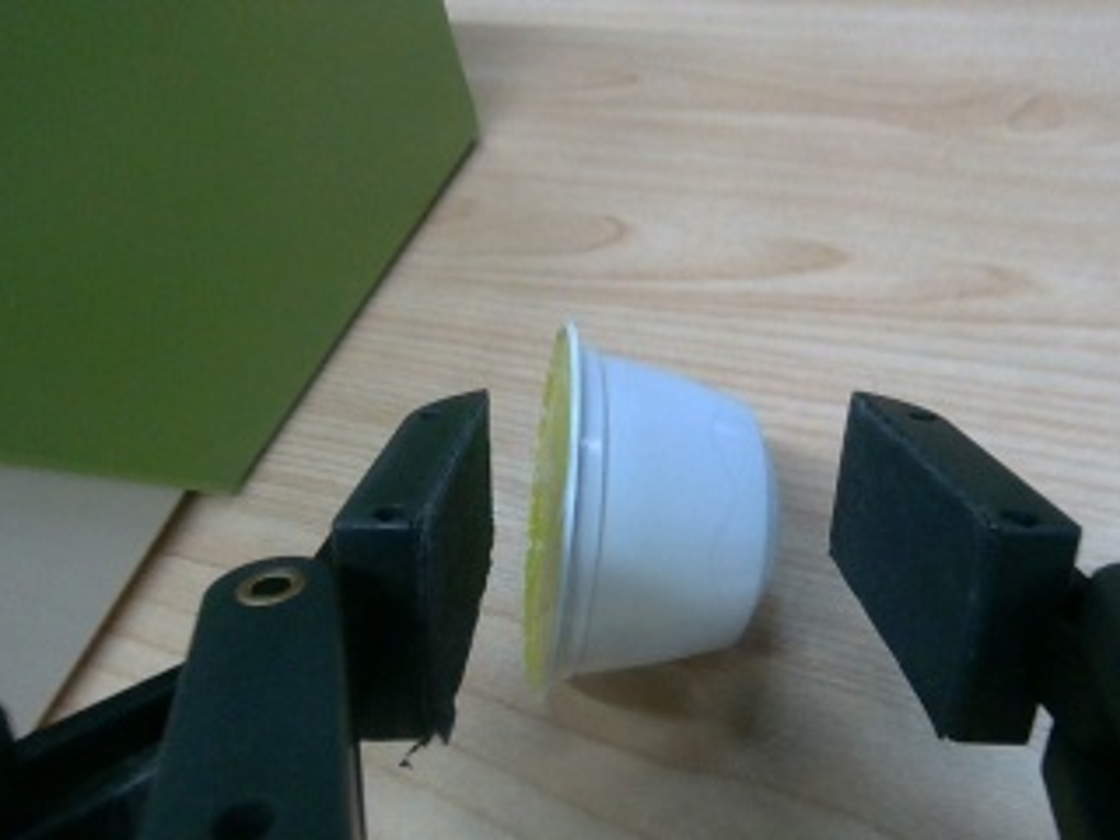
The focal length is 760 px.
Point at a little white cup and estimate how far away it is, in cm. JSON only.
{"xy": [656, 526], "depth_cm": 9.2}
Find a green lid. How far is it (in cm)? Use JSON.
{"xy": [127, 211], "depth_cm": 11.7}
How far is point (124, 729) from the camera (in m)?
0.063
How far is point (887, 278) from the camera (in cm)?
16.1
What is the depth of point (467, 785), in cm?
11.5
